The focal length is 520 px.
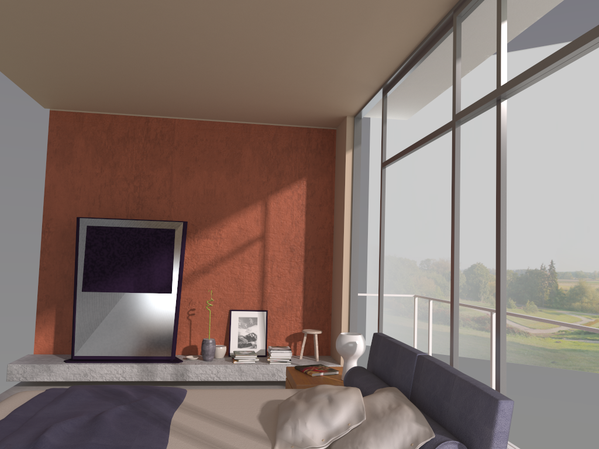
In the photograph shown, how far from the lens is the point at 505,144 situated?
9.47 feet

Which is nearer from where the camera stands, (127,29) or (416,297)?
(127,29)

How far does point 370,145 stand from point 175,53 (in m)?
20.7

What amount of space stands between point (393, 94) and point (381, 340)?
9.34ft

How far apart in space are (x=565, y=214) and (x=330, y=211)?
1666 centimetres

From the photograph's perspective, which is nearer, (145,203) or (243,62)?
(243,62)

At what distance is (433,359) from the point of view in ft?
8.62

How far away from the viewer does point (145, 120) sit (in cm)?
634

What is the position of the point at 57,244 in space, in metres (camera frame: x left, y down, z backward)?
(2.85, 0.24, -6.10)

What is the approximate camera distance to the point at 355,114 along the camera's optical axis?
237 inches

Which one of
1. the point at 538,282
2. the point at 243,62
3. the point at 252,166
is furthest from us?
the point at 538,282

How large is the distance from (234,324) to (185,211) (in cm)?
149

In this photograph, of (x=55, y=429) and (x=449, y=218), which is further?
(x=449, y=218)

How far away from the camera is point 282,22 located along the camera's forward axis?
12.3 ft

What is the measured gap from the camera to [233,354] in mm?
6200

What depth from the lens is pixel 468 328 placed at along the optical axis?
21552 mm

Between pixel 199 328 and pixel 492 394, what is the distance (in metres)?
4.72

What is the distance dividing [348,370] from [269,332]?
3057 mm

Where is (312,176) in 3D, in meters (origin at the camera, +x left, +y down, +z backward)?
(-0.16, -0.61, -6.59)

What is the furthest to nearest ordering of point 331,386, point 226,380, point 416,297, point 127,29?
1. point 416,297
2. point 226,380
3. point 127,29
4. point 331,386

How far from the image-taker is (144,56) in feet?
14.7

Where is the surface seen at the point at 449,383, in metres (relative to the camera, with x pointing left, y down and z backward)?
(-0.68, 0.72, -2.35)

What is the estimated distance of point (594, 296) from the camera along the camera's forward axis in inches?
760
